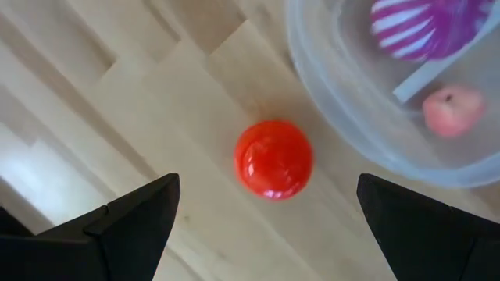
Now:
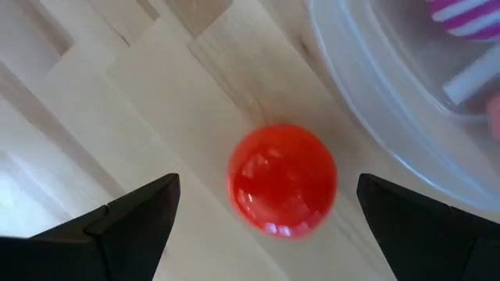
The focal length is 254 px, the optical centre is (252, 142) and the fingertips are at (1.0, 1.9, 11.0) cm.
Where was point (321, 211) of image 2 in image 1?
[302, 182]
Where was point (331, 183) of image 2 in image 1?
[309, 163]
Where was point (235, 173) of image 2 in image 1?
[241, 157]
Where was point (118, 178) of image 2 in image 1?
[150, 162]
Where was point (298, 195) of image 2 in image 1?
[286, 171]
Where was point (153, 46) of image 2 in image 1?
[176, 62]
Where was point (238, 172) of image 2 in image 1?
[243, 156]
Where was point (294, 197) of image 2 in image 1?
[283, 173]
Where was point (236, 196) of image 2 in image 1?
[242, 170]
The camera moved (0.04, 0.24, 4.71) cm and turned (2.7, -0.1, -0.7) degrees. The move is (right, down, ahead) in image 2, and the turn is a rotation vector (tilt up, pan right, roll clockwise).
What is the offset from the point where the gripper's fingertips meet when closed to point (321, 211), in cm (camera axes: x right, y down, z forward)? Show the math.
Match in image 1: (302, 182)
Lens distortion: small
Without the rotation = (302, 182) rotated by (-2.7, 0.1, 0.7) degrees = (302, 195)
Shift in x = 302 - 321 = -19 px
Pixels from centre = 302 - 252 = 50 px
Depth = (focal length * move right - pixels from centre * move ahead) / shift = (254 * 0.04 - 50 * 4.71) / (-19) = (10.16 - 235.5) / (-19) = -225.34 / (-19) = 11.9 cm
Right of the camera = (x - centre x) * depth / focal length = (321 - 252) * 11.9 / 254 = 3.2 cm
Down from the camera = (y - centre y) * depth / focal length = (211 - 142) * 11.9 / 254 = 3.2 cm
Offset = (right, down, depth) - fingertips = (3.2, 3.2, 11.9) - (1.0, 1.9, 11.0) = (2.2, 1.3, 0.9) cm
Would closing now pinch that exact spot? maybe
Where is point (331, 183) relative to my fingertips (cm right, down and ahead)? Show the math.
Match in image 1: (309, 163)
Lens distortion: small
Without the rotation = (309, 163) rotated by (-2.7, 0.1, 0.7) degrees = (309, 176)
Shift in x = 309 - 331 = -22 px
Pixels from centre = 309 - 252 = 57 px
Depth = (focal length * move right - pixels from centre * move ahead) / shift = (254 * 0.04 - 57 * 4.71) / (-22) = (10.16 - 268.47) / (-22) = -258.31 / (-22) = 11.7 cm
Right of the camera = (x - centre x) * depth / focal length = (331 - 252) * 11.7 / 254 = 3.6 cm
Down from the camera = (y - centre y) * depth / focal length = (183 - 142) * 11.7 / 254 = 1.9 cm
Offset = (right, down, depth) - fingertips = (3.6, 1.9, 11.7) - (1.0, 1.9, 11.0) = (2.6, 0.0, 0.7) cm
Would closing now pinch that exact spot? maybe
